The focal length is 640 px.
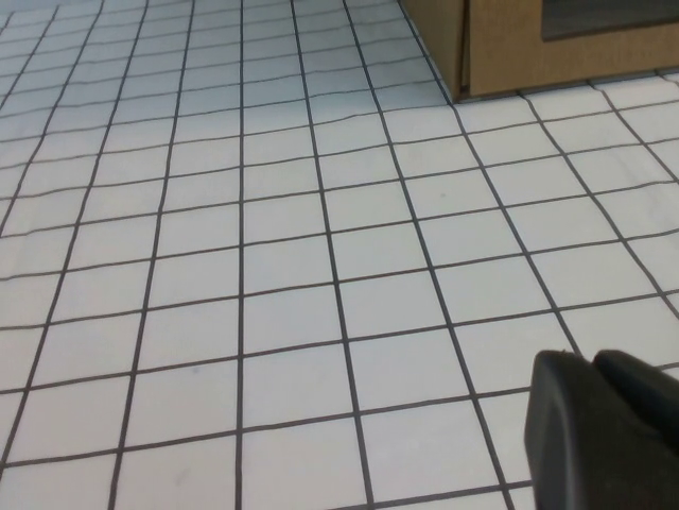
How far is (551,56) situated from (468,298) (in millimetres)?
200

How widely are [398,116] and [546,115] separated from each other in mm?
93

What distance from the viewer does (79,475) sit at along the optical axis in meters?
0.249

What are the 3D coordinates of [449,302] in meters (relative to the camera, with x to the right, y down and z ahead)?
(0.050, 0.019, 0.297)

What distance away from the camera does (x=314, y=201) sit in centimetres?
36.6

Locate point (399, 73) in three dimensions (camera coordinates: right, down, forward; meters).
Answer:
(0.042, -0.137, 0.471)

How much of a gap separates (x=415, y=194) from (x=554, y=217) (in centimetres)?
7.5

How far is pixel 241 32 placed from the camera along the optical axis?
0.557m

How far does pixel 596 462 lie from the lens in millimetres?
81

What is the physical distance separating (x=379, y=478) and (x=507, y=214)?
0.165 meters

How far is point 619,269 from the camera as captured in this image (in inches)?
11.87

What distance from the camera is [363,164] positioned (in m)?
0.388

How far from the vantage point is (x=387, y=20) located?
545mm

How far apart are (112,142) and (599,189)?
1.010 ft

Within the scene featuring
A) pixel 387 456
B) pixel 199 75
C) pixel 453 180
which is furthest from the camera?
pixel 199 75

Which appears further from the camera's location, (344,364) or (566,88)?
(566,88)

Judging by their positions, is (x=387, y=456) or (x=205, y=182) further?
(x=205, y=182)

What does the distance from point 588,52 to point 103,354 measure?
0.338 meters

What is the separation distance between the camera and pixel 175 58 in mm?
530

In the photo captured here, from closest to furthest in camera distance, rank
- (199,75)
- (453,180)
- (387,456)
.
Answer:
(387,456), (453,180), (199,75)

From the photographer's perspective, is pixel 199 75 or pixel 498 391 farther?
pixel 199 75

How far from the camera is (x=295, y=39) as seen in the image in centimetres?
53.4

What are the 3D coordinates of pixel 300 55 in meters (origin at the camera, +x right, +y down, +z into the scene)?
(-0.032, -0.162, 0.511)
